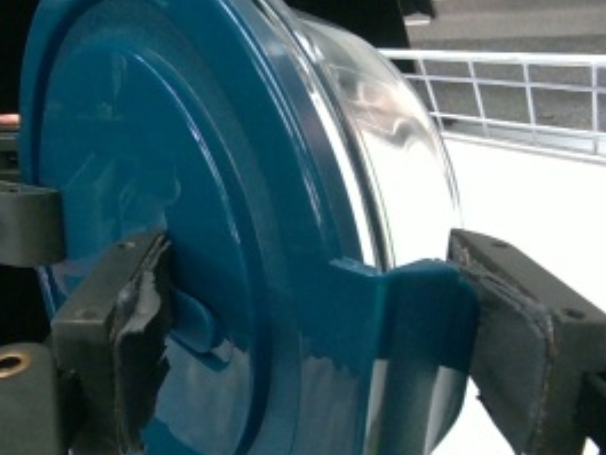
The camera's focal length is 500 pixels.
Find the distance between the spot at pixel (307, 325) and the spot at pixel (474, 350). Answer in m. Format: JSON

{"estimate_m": 0.030}

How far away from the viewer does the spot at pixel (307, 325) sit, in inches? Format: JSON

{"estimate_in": 2.9}

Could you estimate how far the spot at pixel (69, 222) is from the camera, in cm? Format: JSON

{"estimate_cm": 15.0}

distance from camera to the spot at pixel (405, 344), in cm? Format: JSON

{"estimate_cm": 6.8}

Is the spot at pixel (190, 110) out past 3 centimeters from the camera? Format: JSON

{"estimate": true}

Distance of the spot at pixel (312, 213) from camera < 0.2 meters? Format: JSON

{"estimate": true}

